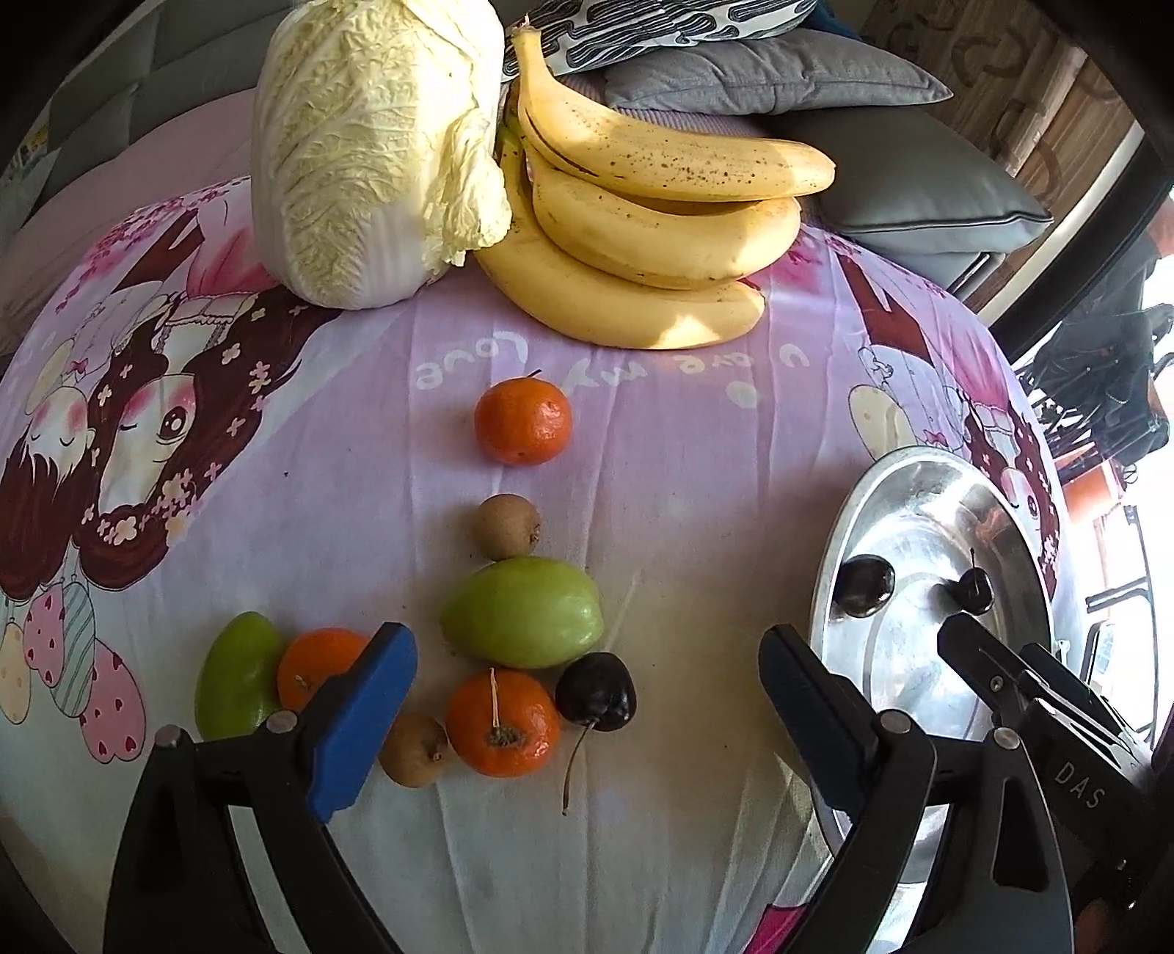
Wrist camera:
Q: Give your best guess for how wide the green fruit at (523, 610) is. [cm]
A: 3.6
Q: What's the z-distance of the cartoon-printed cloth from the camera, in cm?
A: 16.0
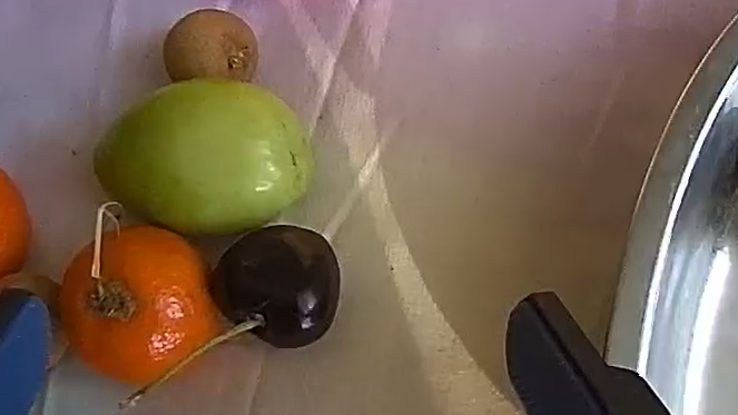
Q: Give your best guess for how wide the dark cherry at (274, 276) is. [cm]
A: 2.8
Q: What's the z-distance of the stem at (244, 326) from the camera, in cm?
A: 14.2
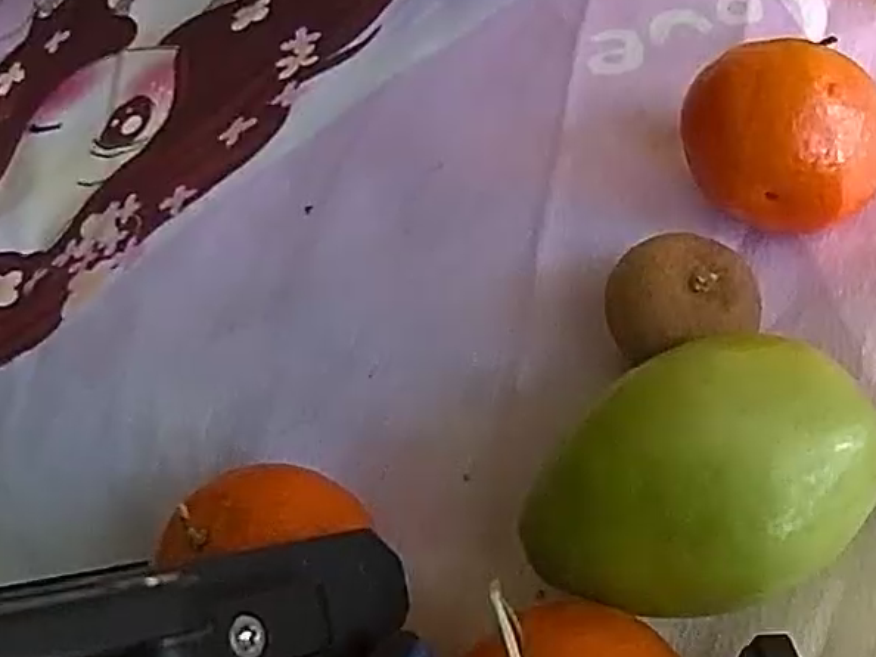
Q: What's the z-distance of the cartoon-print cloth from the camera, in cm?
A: 21.6
